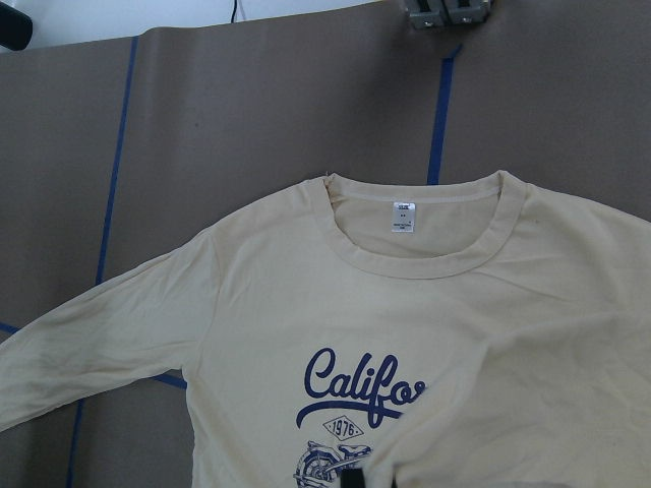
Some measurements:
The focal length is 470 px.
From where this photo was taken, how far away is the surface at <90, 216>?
The camera sees the surface at <90, 216> at a depth of 598 mm.

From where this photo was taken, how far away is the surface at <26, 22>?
The scene depth at the surface at <26, 22> is 861 mm.

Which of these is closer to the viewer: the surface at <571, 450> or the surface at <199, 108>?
In this photo, of the surface at <571, 450> and the surface at <199, 108>, the one closer to the camera is the surface at <571, 450>.

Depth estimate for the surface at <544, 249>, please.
The camera sees the surface at <544, 249> at a depth of 367 mm.

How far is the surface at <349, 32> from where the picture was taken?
The depth of the surface at <349, 32> is 461 mm.

